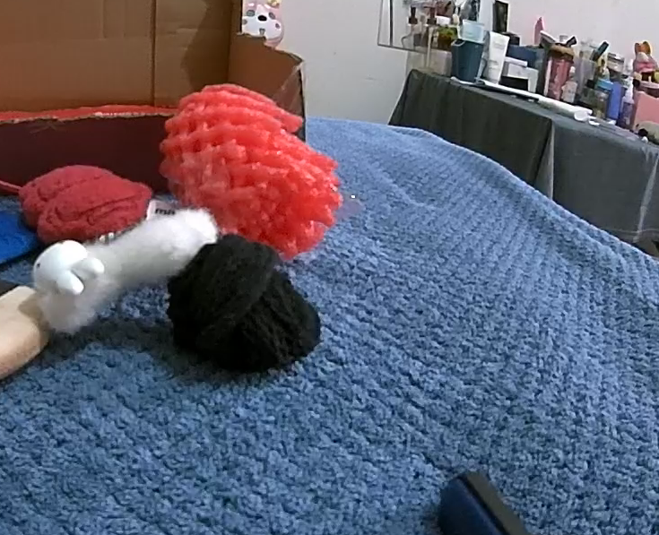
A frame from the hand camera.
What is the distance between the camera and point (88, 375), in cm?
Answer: 12.7
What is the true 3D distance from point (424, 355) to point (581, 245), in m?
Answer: 0.166
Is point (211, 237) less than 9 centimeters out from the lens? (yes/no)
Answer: No.
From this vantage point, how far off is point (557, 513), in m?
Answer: 0.108
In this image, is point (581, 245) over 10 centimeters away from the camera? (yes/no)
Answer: Yes.
